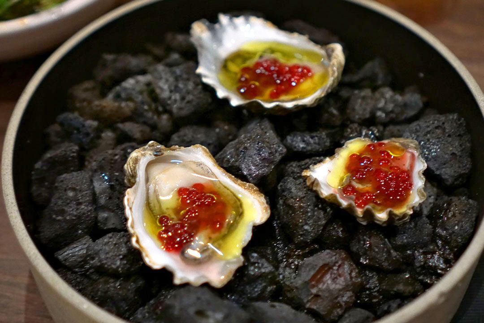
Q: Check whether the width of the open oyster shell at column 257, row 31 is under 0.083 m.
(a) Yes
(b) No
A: a
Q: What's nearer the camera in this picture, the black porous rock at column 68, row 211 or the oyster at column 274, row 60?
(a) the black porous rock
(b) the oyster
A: a
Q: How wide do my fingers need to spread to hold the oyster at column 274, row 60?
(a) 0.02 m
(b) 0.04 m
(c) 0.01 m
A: b
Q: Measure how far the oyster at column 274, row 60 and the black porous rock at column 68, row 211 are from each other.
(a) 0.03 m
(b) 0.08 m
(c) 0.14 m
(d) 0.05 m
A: c
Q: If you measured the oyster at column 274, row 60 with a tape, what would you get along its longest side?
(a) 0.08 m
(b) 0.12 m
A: a
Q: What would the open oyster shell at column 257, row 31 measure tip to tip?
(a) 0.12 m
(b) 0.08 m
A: b
